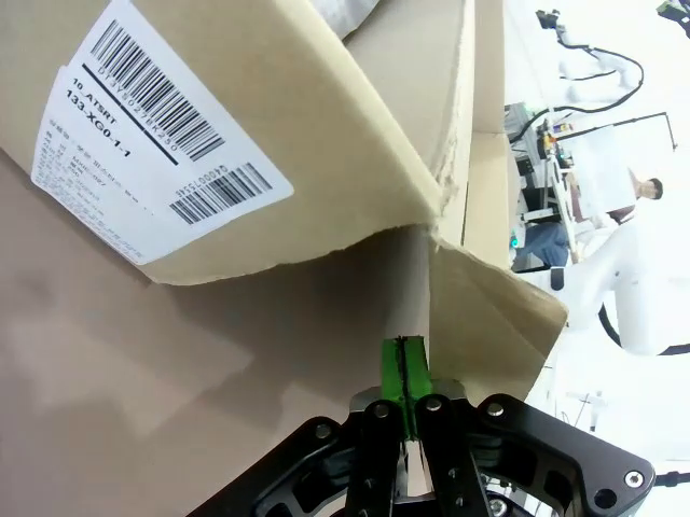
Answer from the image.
[request] What depth would a depth sensor at the camera report for pixel (672, 171)? Use a full sentence.
[reply] From the lens, pixel (672, 171) is about 74.5 inches away.
[request] How far is it from pixel (672, 171) over to pixel (352, 357)? Use a full sentence.
[reply] The real-world distance between pixel (672, 171) and pixel (352, 357) is approximately 110.0 inches.
[request] Camera-to-pixel (634, 325) range? Use a full sentence.
[reply] Pixel (634, 325) lies at roughly 20.9 inches from the camera.
[request] is pixel (352, 357) nearer to camera compared to pixel (606, 282)
Reply YES or NO.
[reply] YES
[request] depth of pixel (625, 64)
Use a full sentence.
[reply] The distance between the camera and pixel (625, 64) comes out to 65.8 inches.
[request] Estimate the camera's range to pixel (530, 28). Use a full sentence.
[reply] Seen from the camera, pixel (530, 28) lies at a depth of 72.2 inches.
[request] How far back from the lens is pixel (621, 437)? Use a full sentence.
[reply] The estimated depth of pixel (621, 437) from the camera is 29.5 inches.
